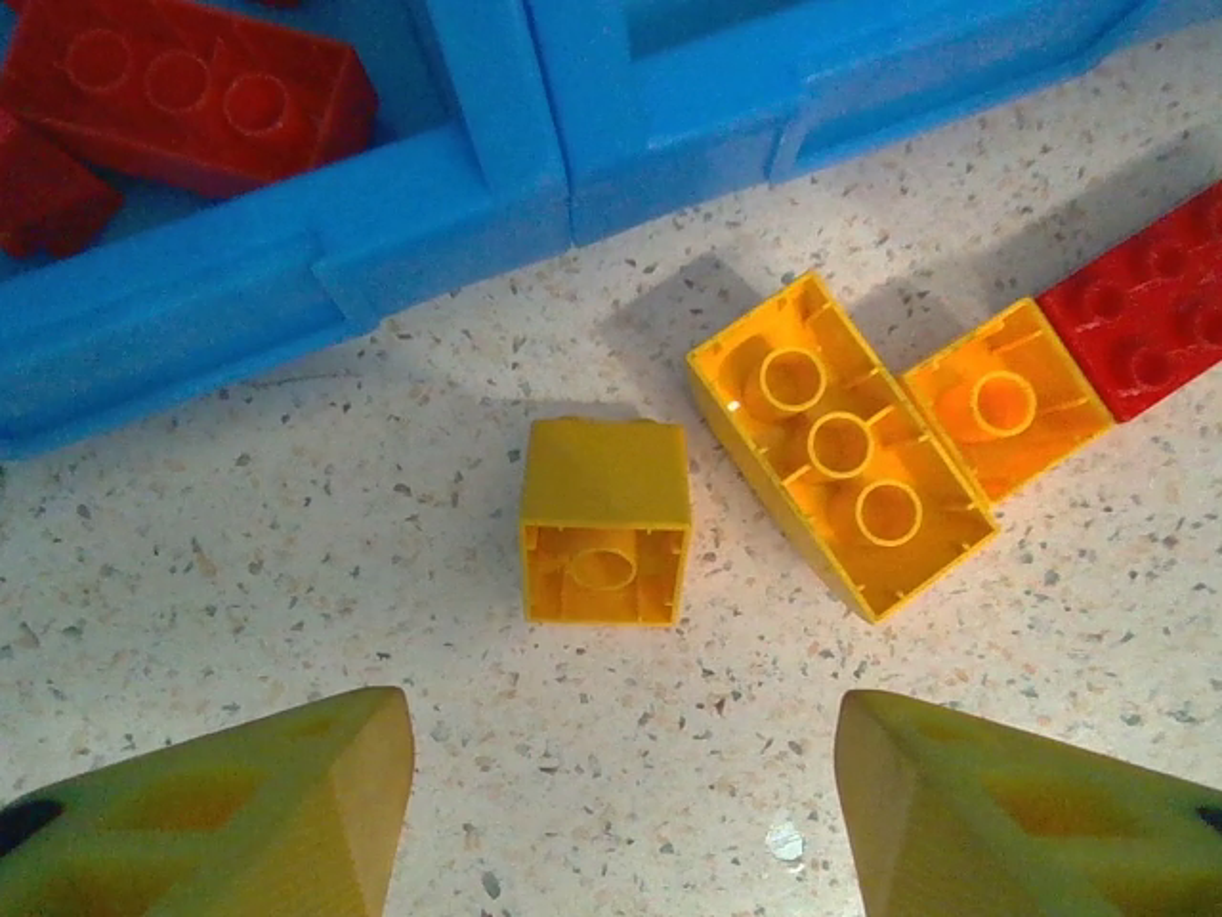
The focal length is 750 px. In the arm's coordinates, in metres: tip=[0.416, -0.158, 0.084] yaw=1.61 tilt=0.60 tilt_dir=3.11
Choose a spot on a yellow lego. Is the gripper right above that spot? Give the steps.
Yellow lego: at (604, 520)
Going straight down, the gripper lands at: (606, 656)
Error right in the picture ≈ -0.001 m
Error up in the picture ≈ 0.028 m
Picture right, in the arm's axes = (cos(yaw), sin(yaw)) = (cos(1.61), sin(1.61)) = (-0.039, 0.999)
Picture up, in the arm's axes = (-sin(yaw), cos(yaw)) = (-0.999, -0.039)
Move = error right × picture right + error up × picture up = -0.001 × (-0.039, 0.999) + 0.028 × (-0.999, -0.039) = (-0.028, -0.002) m
Goal = tip + move = (0.416, -0.158) + (-0.028, -0.002) = (0.388, -0.160) m
Length of the move = √((-0.028)² + (-0.002)²) = 0.028 m
Lined up (within 0.02 m)? 0.028 ≥ 0.02, so no
